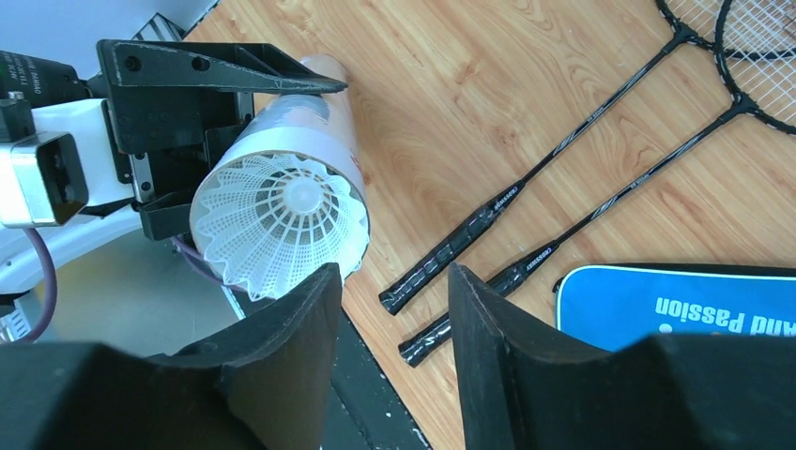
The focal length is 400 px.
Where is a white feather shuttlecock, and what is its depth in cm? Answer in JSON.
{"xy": [280, 224], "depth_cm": 17.3}
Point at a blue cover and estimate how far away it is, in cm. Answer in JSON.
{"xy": [620, 304], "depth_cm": 39.0}
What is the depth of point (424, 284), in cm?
45.3
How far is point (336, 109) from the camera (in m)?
0.235
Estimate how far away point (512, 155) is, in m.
0.446
